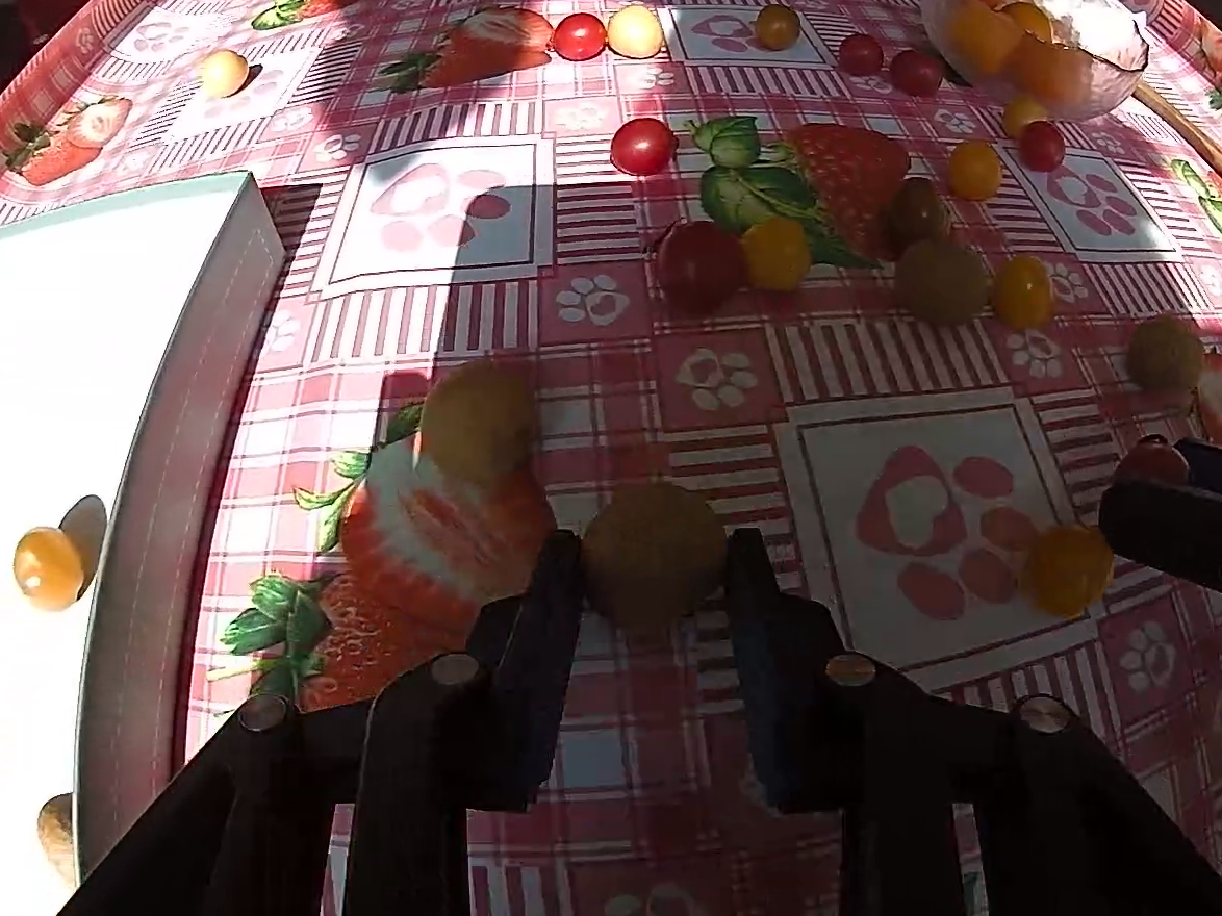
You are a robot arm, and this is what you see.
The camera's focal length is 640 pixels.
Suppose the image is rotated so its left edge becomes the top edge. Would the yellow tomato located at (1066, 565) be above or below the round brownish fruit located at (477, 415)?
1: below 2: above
1
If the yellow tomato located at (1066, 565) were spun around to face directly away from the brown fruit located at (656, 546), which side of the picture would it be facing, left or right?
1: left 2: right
2
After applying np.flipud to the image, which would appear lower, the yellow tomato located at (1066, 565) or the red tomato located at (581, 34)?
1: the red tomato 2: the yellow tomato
1
